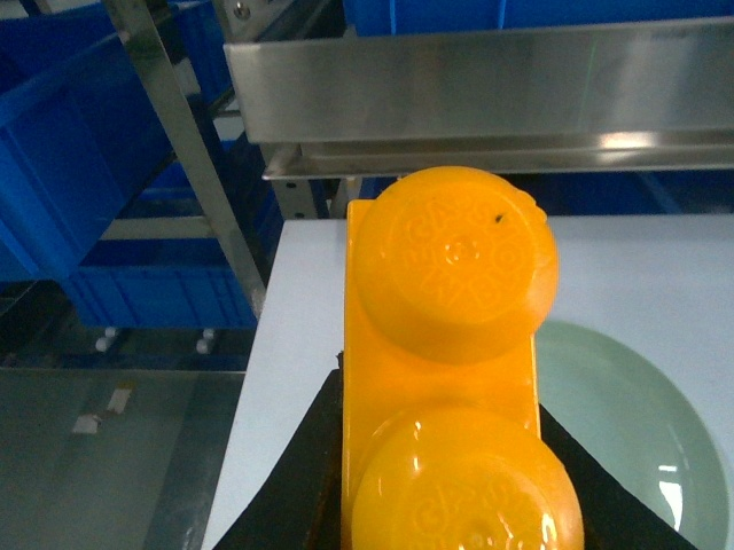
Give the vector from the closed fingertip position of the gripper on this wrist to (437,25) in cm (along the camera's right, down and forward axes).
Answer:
(2.7, -18.5, 18.8)

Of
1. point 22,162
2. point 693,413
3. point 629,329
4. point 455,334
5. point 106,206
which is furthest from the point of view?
point 106,206

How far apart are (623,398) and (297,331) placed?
0.240 metres

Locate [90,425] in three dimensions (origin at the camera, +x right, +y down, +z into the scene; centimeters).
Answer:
(-70.2, 33.4, 113.7)

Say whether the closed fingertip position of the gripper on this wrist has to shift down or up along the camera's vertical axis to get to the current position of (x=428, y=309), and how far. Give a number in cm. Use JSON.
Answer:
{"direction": "up", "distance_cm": 2.0}

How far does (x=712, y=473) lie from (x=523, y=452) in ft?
0.942

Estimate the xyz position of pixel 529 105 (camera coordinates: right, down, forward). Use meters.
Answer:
(0.100, -0.122, 0.310)

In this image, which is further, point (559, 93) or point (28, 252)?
point (28, 252)

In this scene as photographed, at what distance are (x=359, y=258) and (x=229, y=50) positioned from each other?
0.305m

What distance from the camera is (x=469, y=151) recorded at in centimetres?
35.8

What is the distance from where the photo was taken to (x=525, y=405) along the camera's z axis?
2.75 inches

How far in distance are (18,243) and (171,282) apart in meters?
0.438

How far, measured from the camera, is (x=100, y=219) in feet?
1.772

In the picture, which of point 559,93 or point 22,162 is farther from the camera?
point 22,162

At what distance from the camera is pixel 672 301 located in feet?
1.195

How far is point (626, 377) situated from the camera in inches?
12.51

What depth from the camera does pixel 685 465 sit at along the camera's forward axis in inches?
11.06

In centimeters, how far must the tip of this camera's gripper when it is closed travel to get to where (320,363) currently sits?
26.4

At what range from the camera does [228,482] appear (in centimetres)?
30.9

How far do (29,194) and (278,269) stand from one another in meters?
0.249

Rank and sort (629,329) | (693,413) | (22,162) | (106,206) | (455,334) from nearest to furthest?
(455,334), (693,413), (629,329), (22,162), (106,206)

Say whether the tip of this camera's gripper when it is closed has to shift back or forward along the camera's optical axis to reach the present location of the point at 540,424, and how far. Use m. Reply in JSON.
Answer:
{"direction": "back", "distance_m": 0.024}

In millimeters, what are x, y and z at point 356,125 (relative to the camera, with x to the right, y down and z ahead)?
(-16, -117, 334)

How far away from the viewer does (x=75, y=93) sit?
1.615 ft

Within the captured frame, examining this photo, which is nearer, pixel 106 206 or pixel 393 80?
pixel 393 80

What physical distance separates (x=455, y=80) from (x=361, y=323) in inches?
10.88

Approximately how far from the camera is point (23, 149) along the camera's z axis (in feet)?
1.396
